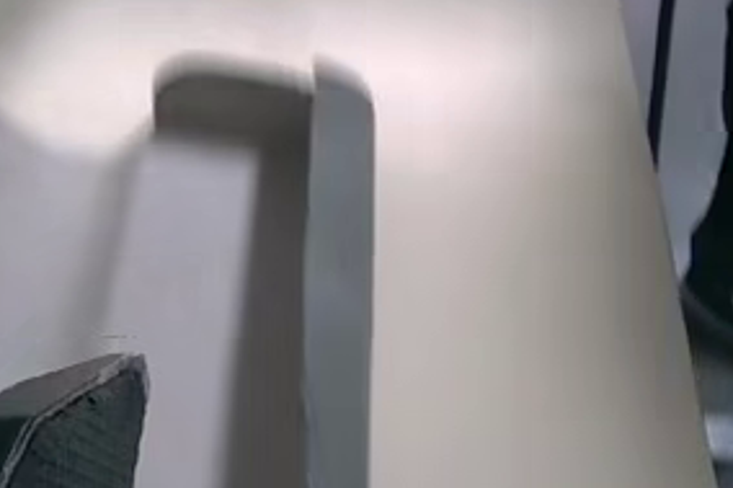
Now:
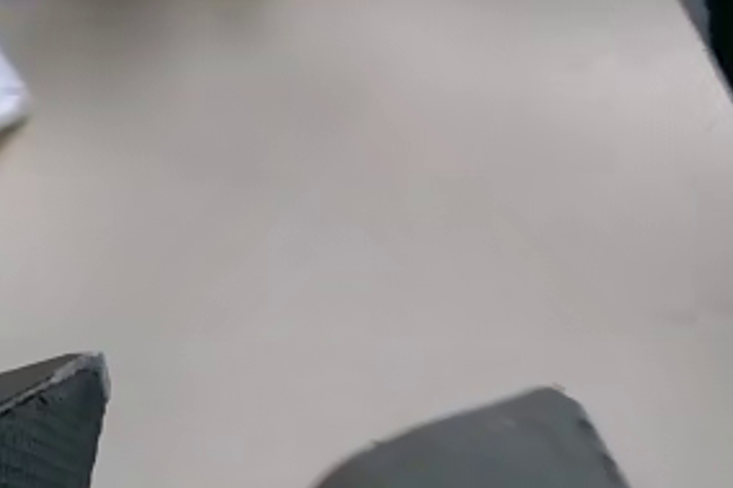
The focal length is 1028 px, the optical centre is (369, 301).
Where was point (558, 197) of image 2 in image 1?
[453, 4]
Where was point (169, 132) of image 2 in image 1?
out of view
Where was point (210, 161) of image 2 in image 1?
out of view
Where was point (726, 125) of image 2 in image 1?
out of view
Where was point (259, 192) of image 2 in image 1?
out of view
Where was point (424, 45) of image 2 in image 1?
out of view
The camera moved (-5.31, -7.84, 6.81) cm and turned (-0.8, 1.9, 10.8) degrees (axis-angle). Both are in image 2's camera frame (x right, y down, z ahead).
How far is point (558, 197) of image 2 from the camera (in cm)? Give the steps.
Same point in image 1: (453, 4)
Lens distortion: small
Without the rotation = (453, 4) rotated by (0.8, -1.9, -10.8) degrees = (361, -18)
Parallax in y = -18 - 197 = -215 px
Pixels from centre = -18 - 301 = -319 px
Depth = (focal length · move down - pixels from centre · move ahead) / parallax = (1028 · (-7.84) - (-319) · 6.81) / (-215) = (-8059.52 - (-2172.39)) / (-215) = -5887.13 / (-215) = 27.4 cm
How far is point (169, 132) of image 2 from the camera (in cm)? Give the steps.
Same point in image 1: out of view, so can't triangulate
Estimated depth ≈ 30.3 cm
